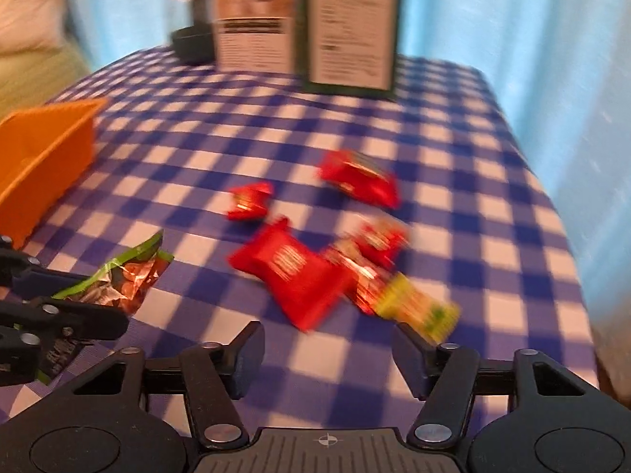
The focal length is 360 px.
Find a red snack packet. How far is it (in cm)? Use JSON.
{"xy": [305, 285], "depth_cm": 20.8}
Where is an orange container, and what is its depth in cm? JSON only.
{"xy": [25, 190], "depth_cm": 23.5}
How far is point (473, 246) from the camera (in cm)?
25.6
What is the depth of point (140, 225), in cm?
27.2
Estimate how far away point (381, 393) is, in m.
0.180
